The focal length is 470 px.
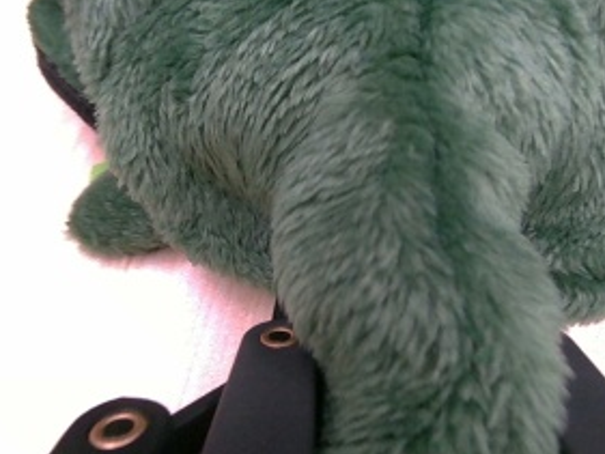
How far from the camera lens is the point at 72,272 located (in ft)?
0.435

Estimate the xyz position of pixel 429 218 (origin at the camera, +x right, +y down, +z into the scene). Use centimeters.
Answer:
(1.8, -0.1, 6.6)

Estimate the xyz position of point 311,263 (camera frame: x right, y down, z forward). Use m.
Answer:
(0.001, 0.006, 0.071)

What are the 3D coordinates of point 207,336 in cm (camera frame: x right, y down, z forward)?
(-2.4, 2.8, 12.2)

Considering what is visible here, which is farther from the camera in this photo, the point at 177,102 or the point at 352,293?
the point at 177,102

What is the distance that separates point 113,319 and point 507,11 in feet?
0.394

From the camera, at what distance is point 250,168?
8.6 centimetres

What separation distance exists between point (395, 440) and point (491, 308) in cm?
2.2

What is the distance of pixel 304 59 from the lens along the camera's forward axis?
78 mm

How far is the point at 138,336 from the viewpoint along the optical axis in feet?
0.411

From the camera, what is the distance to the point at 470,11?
0.076 meters

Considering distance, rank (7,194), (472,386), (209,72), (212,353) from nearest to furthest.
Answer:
(472,386), (209,72), (212,353), (7,194)

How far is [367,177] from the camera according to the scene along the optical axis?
69 millimetres

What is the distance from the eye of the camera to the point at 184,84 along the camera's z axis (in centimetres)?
8.7

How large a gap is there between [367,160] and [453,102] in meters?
0.017

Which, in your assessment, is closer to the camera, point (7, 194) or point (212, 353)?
point (212, 353)

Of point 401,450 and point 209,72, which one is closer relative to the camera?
point 401,450

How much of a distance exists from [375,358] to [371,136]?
33mm

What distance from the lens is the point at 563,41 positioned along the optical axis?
3.10 inches

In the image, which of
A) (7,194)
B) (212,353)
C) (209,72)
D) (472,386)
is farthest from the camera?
(7,194)

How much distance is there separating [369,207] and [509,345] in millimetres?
27

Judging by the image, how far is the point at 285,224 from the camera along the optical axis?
0.076 meters

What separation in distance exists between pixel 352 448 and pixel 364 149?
4.3 cm
